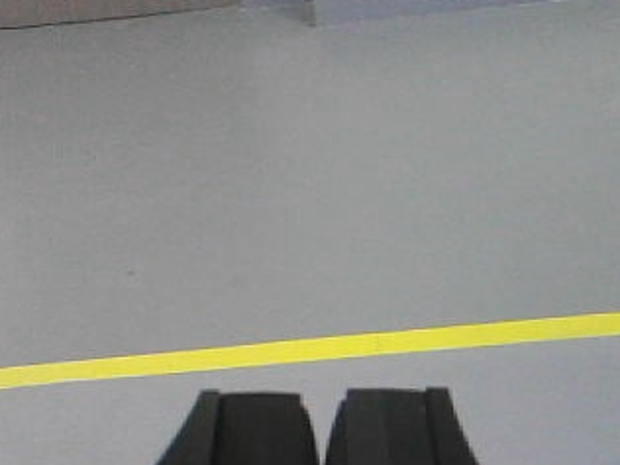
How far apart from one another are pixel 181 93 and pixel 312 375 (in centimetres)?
116.5

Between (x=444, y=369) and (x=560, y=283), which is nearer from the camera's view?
(x=444, y=369)

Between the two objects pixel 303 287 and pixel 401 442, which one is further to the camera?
pixel 303 287

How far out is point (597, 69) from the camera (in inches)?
87.45

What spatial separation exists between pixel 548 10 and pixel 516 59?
1.030ft

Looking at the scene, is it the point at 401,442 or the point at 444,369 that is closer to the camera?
the point at 401,442

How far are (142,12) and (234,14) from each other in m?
0.309

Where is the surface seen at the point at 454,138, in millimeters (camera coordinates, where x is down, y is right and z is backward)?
(-200, 305, -2044)

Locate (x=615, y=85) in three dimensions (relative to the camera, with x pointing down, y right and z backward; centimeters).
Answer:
(-32.9, 68.0, -215.2)

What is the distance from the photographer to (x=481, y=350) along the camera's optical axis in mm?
1463

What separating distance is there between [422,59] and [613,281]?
1.008 m

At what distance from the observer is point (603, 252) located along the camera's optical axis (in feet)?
5.350

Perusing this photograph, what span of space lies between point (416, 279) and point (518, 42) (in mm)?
1013

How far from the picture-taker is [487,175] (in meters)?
1.898

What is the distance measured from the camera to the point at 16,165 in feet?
7.266

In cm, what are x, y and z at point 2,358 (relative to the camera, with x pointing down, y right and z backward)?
(20.6, -50.5, -161.4)

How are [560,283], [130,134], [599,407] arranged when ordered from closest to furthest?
[599,407] < [560,283] < [130,134]

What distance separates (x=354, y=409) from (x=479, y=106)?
207.4cm

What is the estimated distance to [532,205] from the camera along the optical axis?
5.858 ft

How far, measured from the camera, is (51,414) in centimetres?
147.4

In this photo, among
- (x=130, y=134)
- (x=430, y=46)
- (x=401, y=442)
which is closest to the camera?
(x=401, y=442)

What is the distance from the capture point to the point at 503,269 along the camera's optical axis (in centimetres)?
163.0

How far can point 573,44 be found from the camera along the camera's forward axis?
7.770 ft
